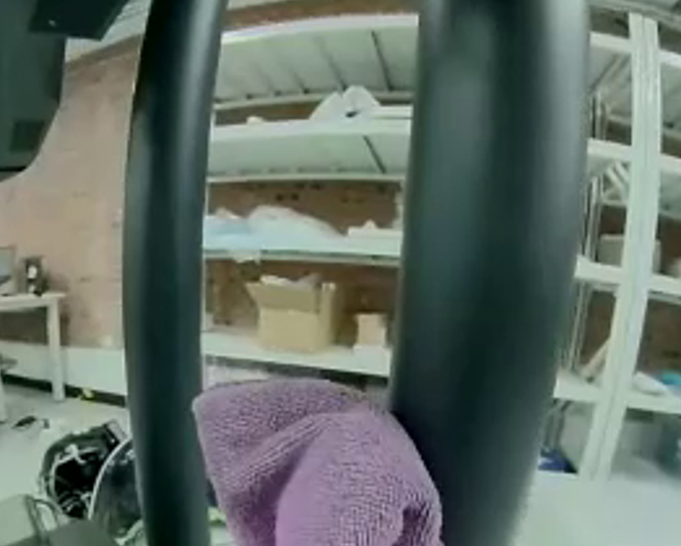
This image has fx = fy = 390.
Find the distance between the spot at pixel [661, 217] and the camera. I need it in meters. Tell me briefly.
The camera is separated from the spot at pixel [661, 217] by 1.746 meters.

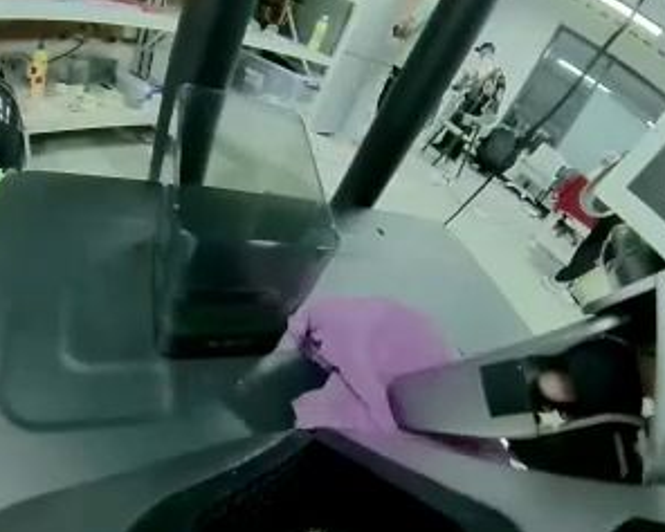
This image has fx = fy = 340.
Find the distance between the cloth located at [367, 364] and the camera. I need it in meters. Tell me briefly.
The camera is separated from the cloth located at [367, 364] by 0.163 meters.

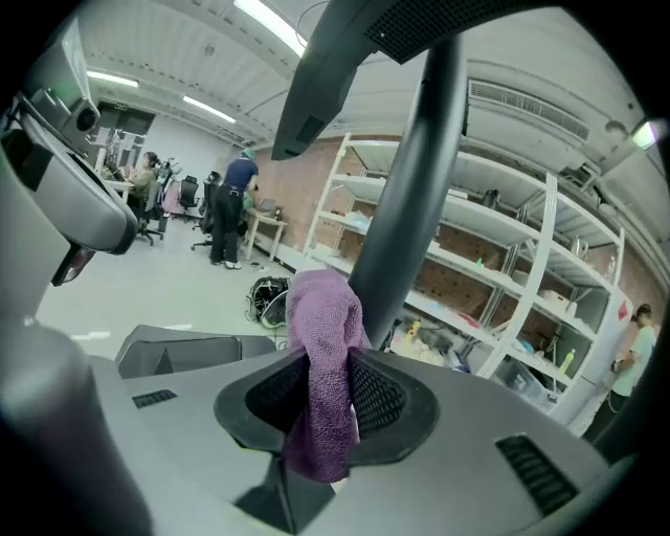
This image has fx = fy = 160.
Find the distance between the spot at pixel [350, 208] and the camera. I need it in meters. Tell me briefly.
The camera is separated from the spot at pixel [350, 208] by 2.100 meters.

